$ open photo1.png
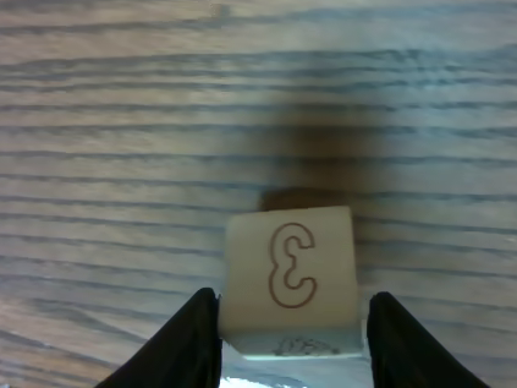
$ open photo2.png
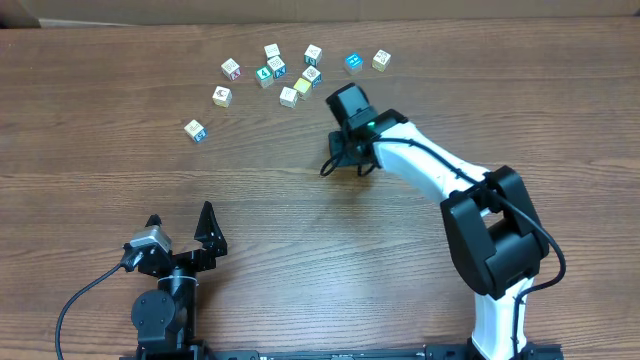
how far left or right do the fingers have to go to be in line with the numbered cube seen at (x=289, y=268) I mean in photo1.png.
Left by 0.3 centimeters
